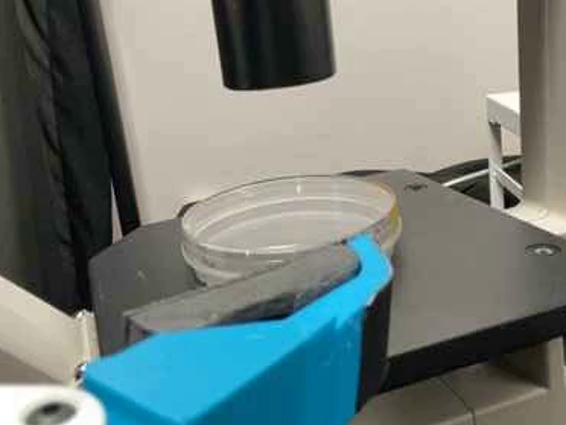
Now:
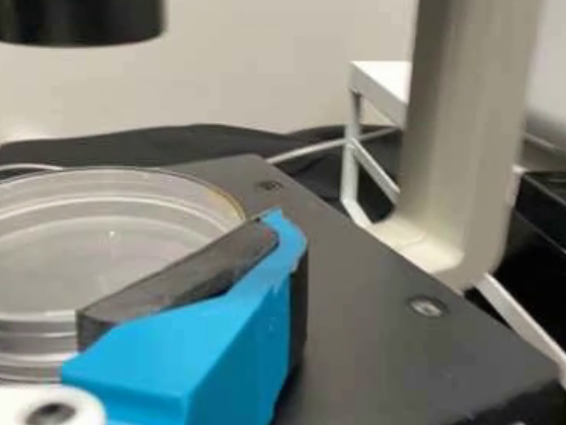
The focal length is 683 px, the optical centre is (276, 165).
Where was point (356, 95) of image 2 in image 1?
[494, 125]
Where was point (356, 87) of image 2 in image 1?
[493, 117]
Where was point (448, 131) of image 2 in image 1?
[553, 125]
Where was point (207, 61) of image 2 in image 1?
[355, 115]
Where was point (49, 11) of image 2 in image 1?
[265, 66]
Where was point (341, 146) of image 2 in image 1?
[487, 175]
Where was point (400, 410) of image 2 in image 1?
[519, 302]
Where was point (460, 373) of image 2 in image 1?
[565, 283]
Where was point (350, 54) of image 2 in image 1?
[490, 92]
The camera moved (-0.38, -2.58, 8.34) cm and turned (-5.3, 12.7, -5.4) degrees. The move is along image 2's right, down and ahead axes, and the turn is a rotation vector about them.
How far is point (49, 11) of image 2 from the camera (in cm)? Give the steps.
In image 1: (265, 66)
Lens distortion: small
With the camera's turn undone = (265, 66) rotated by (5.3, -12.7, 5.4) degrees = (122, -11)
Disparity in x = 122 - 49 = 73 px
Pixels from centre = 122 - 276 = -154 px
Depth = (focal length · move right - pixels from centre · move ahead) / disparity = (683 · (-0.38) - (-154) · 8.34) / 73 = (-259.54 - (-1284.36)) / 73 = 1024.82 / 73 = 14.0 cm
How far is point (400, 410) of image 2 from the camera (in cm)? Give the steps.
In image 1: (519, 302)
Lens distortion: small
With the camera's turn undone = (519, 302) rotated by (5.3, -12.7, 5.4) degrees = (346, 246)
Disparity in y = 246 - 410 = -164 px
Pixels from centre = 246 - 165 = 81 px
Depth = (focal length · move down - pixels from centre · move ahead) / disparity = (683 · (-2.58) - 81 · 8.34) / (-164) = (-1762.14 - 675.54) / (-164) = -2437.68 / (-164) = 14.9 cm
